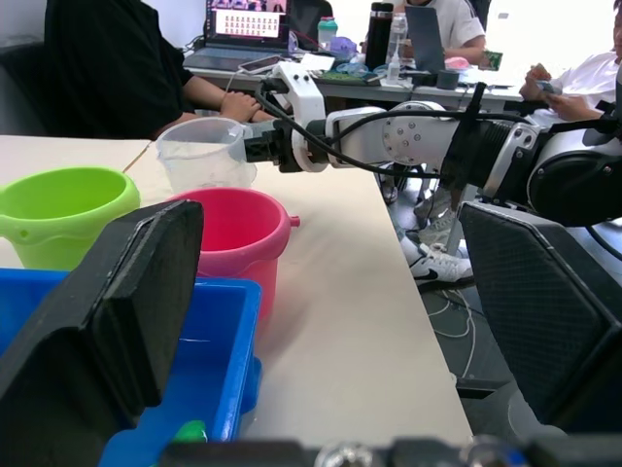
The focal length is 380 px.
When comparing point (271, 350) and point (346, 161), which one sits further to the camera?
point (346, 161)

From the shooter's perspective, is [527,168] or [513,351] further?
[527,168]

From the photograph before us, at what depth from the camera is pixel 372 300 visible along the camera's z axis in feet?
1.187

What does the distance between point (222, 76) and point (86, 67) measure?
368mm

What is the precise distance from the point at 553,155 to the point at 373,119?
156 millimetres

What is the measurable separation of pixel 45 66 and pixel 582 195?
106.3 cm

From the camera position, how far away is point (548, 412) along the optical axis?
67mm

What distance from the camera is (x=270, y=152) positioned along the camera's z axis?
1.367ft

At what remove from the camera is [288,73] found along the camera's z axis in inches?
15.65

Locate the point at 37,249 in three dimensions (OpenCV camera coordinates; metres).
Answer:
(-0.210, 0.012, 0.291)

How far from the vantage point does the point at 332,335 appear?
0.325 metres

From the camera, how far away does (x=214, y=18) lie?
1.367 meters

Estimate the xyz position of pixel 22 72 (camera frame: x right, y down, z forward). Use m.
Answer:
(-0.633, -0.355, 0.834)

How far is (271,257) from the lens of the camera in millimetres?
283

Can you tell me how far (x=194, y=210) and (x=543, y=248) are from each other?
7.4cm

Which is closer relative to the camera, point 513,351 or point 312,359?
point 513,351

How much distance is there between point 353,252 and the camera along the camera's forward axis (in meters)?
0.416
